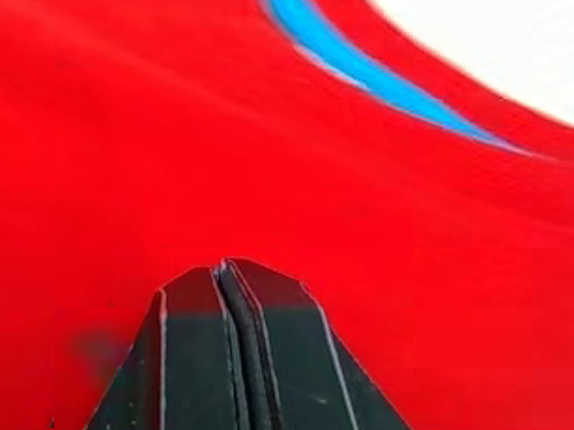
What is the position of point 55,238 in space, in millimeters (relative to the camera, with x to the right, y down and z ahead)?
(-33, 3, 102)

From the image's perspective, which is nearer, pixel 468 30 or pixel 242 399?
pixel 242 399

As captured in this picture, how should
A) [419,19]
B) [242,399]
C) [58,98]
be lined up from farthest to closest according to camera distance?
1. [419,19]
2. [58,98]
3. [242,399]

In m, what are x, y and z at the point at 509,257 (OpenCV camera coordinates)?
(0.034, 0.007, 0.120)

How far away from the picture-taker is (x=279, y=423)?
0.061 metres

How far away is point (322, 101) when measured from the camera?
0.449 ft

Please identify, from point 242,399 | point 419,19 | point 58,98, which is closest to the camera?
point 242,399

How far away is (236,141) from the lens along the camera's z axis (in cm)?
12.1

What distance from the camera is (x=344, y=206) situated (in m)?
0.119

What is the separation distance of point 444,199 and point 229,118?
38mm

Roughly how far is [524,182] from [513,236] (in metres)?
0.013

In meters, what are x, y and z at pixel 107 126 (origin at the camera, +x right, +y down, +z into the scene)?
(-0.029, -0.014, 0.116)

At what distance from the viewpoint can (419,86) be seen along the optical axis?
0.148m

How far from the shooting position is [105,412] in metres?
0.065

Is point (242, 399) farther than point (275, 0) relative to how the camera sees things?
No

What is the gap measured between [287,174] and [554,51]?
0.086 meters

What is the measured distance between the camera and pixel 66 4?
137 millimetres

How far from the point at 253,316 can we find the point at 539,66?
4.73 inches

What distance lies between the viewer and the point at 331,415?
0.063 metres

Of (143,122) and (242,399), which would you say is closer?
(242,399)

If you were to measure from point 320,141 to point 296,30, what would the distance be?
0.114 ft

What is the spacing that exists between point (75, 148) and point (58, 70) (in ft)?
0.057

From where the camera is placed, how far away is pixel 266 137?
12.3 centimetres
